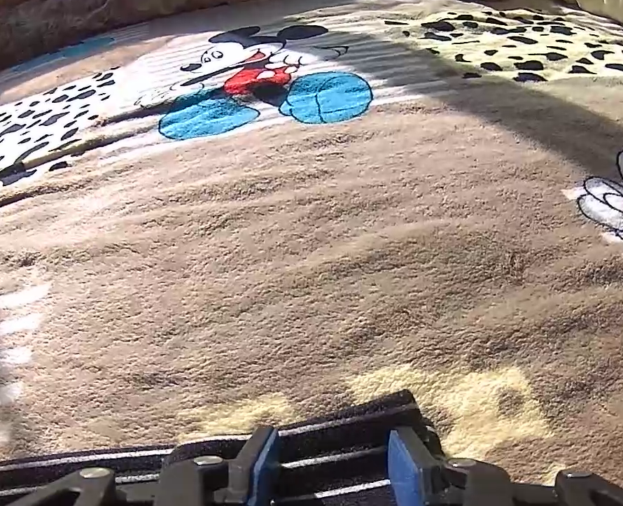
pixel column 13, row 179 camera depth: 0.407 metres
pixel column 13, row 179 to pixel column 14, row 250 dist: 0.138 metres
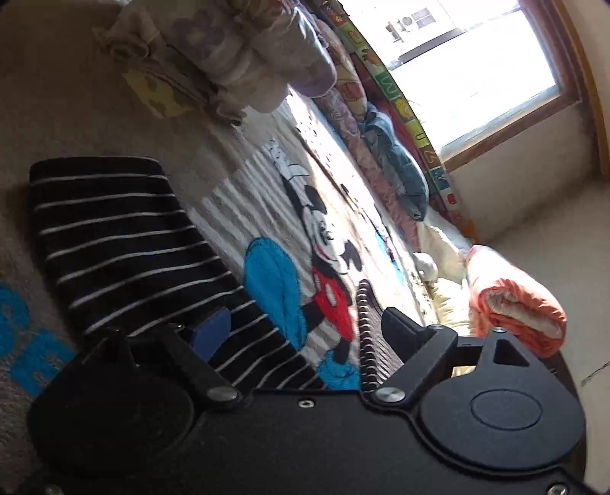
pixel column 470, row 246 camera depth: 1.483 metres
pixel column 384, row 57 to pixel column 471, row 111 dist: 0.673 metres
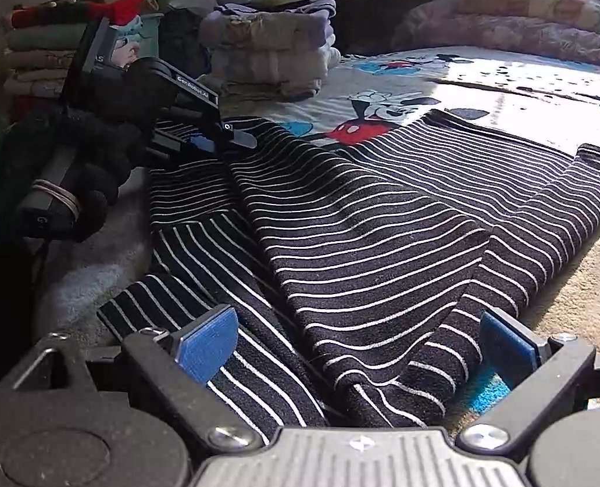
pixel column 40, row 210 camera depth: 0.200 metres
pixel column 42, row 155 to pixel column 54, row 217 dist: 0.054 metres
